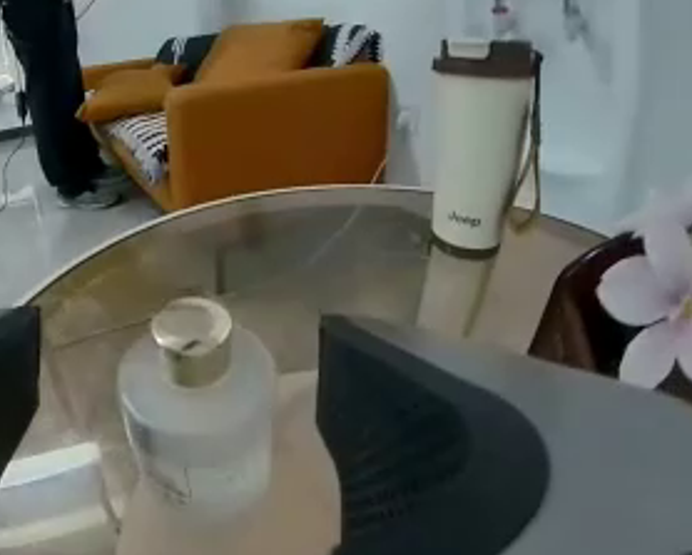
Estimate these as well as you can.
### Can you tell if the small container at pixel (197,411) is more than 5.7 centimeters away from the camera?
Yep.

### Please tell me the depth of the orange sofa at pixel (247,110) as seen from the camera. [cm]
About 76 centimeters.

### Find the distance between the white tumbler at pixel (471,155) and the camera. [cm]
About 32 centimeters.

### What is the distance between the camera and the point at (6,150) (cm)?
About 176 centimeters.

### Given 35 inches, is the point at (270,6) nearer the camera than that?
Nope.

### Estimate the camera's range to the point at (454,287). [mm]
About 356 millimeters.

